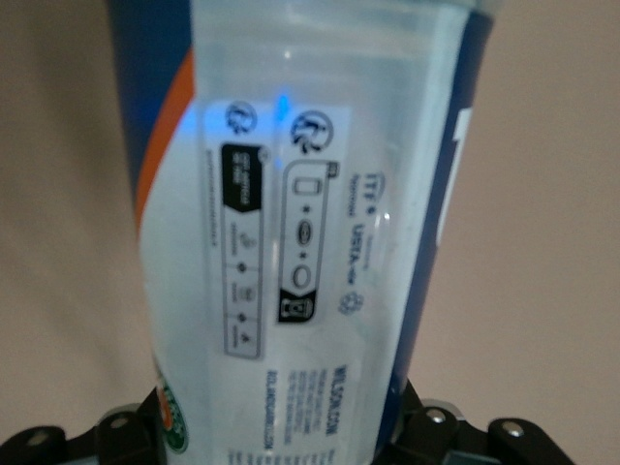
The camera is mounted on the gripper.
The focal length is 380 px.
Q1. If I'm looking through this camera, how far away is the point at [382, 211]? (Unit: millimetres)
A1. Around 80 millimeters.

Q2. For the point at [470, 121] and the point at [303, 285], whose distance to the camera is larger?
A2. The point at [470, 121] is deeper.

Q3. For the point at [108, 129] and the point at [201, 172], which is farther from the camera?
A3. The point at [108, 129] is further away.

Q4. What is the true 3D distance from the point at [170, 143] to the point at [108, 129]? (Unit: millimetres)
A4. It's about 122 millimeters.

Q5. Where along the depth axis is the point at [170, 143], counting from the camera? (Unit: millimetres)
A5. About 72 millimeters from the camera.

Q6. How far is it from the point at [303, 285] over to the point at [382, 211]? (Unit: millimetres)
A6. Best guess: 23 millimeters.

